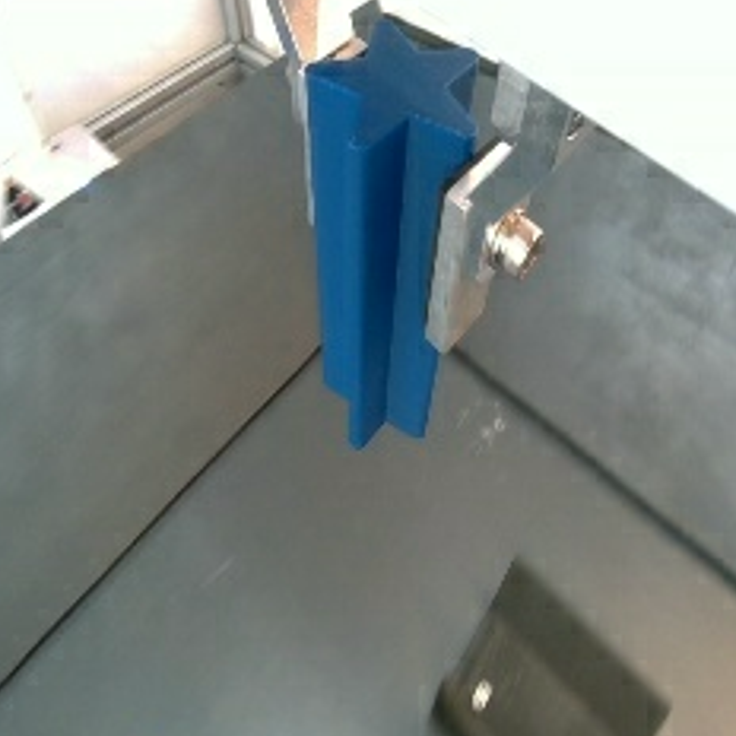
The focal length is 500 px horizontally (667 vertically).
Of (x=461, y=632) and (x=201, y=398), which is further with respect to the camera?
(x=201, y=398)

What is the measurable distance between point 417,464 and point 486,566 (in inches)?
3.58

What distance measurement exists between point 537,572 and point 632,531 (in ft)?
0.300

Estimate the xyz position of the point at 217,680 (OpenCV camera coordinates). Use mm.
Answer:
(-115, 179, 377)

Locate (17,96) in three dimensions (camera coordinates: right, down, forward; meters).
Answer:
(-0.329, -0.191, 0.453)

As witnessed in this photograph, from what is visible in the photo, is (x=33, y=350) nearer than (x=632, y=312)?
Yes

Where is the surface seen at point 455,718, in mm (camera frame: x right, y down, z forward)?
(55, 166, 315)

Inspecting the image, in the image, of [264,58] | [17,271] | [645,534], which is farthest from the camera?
[264,58]

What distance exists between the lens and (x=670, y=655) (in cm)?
38.3

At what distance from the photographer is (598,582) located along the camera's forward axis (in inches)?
16.14

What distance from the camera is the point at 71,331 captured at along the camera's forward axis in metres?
0.396

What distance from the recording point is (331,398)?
19.71 inches

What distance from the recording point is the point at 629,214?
0.442 meters

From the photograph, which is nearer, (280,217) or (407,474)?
(407,474)

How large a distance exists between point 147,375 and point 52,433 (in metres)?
0.079

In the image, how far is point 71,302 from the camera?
15.60 inches

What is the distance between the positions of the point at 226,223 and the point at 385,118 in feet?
1.262

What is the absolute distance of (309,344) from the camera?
519 millimetres

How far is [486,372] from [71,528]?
0.386m

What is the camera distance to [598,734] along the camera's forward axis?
0.352 metres

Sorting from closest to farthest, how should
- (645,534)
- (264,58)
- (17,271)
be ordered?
(17,271) → (645,534) → (264,58)

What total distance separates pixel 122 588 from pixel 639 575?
0.429 m

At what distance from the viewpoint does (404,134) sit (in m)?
0.114
